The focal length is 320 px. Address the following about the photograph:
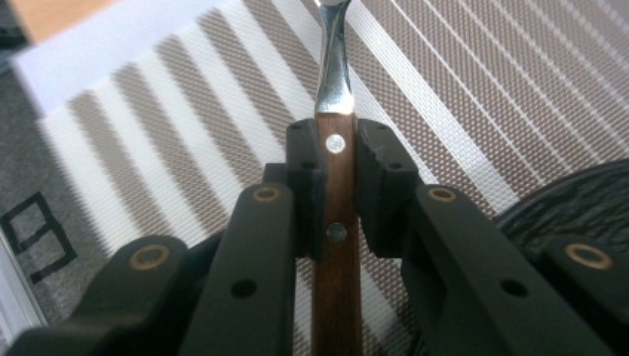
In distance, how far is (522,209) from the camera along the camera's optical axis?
105mm

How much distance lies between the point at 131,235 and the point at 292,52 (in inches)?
4.11

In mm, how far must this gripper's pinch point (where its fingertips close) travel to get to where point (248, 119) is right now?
51

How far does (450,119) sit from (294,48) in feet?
0.25

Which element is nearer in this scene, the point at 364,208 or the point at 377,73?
the point at 364,208

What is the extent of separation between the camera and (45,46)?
15.0 cm

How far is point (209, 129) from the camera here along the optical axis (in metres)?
0.14

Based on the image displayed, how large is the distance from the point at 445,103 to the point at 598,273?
9.5 centimetres

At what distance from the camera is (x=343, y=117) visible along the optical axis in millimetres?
108

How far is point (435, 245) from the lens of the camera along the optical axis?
0.07 meters

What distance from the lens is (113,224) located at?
133 mm

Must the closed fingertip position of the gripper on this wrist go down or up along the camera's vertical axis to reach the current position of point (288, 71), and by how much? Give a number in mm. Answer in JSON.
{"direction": "up", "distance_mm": 43}

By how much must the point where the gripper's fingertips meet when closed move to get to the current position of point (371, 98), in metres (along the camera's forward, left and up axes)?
(0.032, -0.020, 0.030)

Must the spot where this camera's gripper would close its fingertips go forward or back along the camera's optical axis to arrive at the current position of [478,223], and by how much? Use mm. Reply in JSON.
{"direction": "back", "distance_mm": 38}

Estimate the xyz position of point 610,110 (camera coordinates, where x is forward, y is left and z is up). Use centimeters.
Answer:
(13.6, -12.6, 2.9)

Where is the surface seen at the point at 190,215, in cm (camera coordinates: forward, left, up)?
(13.3, 5.1, -1.5)

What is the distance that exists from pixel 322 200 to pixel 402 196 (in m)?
0.02

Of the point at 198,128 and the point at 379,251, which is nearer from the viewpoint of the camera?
the point at 379,251

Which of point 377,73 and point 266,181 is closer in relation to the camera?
point 266,181

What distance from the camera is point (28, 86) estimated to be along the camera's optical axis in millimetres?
147

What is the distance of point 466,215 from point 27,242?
16.7 centimetres

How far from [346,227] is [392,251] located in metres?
0.02

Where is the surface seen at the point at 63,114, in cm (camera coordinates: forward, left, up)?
(14.4, 11.3, 2.9)

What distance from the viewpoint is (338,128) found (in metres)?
0.11

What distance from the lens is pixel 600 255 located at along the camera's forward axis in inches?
2.44
